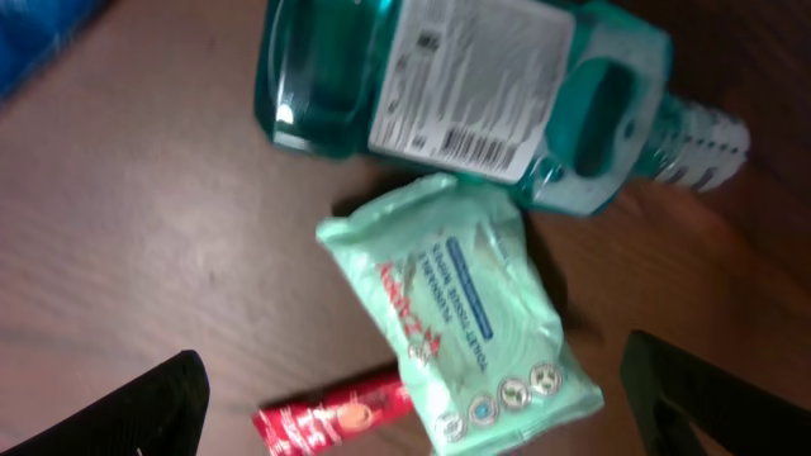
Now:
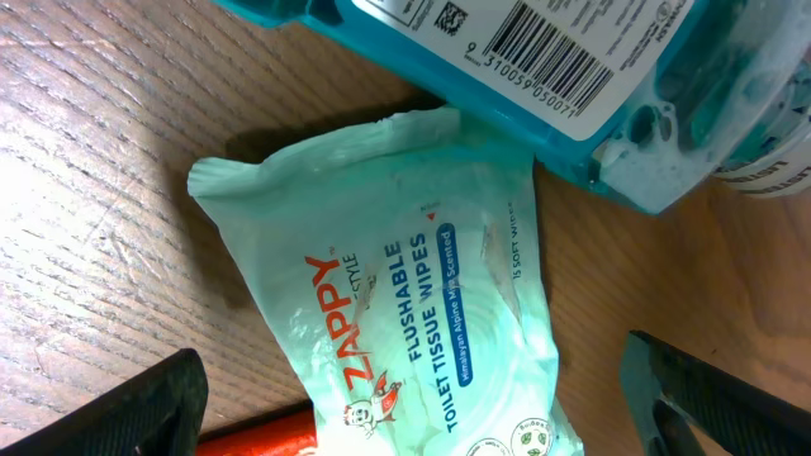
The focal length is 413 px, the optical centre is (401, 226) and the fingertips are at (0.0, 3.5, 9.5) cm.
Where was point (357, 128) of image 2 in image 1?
[397, 190]
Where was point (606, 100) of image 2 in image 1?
[520, 159]
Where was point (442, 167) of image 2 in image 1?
[445, 206]
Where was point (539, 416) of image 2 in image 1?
[547, 360]
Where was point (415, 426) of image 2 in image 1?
[455, 363]
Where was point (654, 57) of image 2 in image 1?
[540, 133]
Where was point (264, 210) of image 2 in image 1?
[353, 241]
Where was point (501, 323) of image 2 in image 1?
[504, 296]
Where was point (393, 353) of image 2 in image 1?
[433, 315]
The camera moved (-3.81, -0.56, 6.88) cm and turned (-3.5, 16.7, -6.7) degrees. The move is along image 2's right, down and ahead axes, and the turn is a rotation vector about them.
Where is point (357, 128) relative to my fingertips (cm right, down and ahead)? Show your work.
Match in image 1: (397, 190)
Lens distortion: small
Without the rotation = (397, 190) rotated by (3.5, -16.7, 6.7) degrees = (279, 154)
Shift in x = 279 − 357 = -78 px
Pixels from centre = 279 − 401 = -122 px
Depth = (focal length × move right − pixels from centre × move ahead) ÷ shift = (413 × (-3.81) − (-122) × 6.88) ÷ (-78) = (-1573.53 − (-839.36)) ÷ (-78) = -734.17 ÷ (-78) = 9.4 cm
Right of the camera = (x − centre x) × depth ÷ focal length = (357 − 401) × 9.4 ÷ 413 = -1.0 cm
Down from the camera = (y − centre y) × depth ÷ focal length = (128 − 226) × 9.4 ÷ 413 = -2.2 cm
From the fingertips = (right, down, depth) − fingertips = (-1.0, -2.2, 9.4) − (0.0, 3.5, 9.5) = (-1.0, -5.7, -0.1) cm
Between the fingers? no
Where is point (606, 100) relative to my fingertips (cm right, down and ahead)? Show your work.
Match in image 1: (520, 159)
Lens distortion: small
Without the rotation = (520, 159) rotated by (3.5, -16.7, 6.7) degrees = (405, 143)
Shift in x = 405 − 606 = -201 px
Pixels from centre = 405 − 401 = 4 px
Depth = (focal length × move right − pixels from centre × move ahead) ÷ shift = (413 × (-3.81) − 4 × 6.88) ÷ (-201) = (-1573.53 − 27.52) ÷ (-201) = -1601.05 ÷ (-201) = 8.0 cm
Right of the camera = (x − centre x) × depth ÷ focal length = (606 − 401) × 8.0 ÷ 413 = 4.0 cm
Down from the camera = (y − centre y) × depth ÷ focal length = (100 − 226) × 8.0 ÷ 413 = -2.4 cm
From the fingertips = (right, down, depth) − fingertips = (4.0, -2.4, 8.0) − (0.0, 3.5, 9.5) = (4.0, -5.9, -1.5) cm
Between the fingers? no
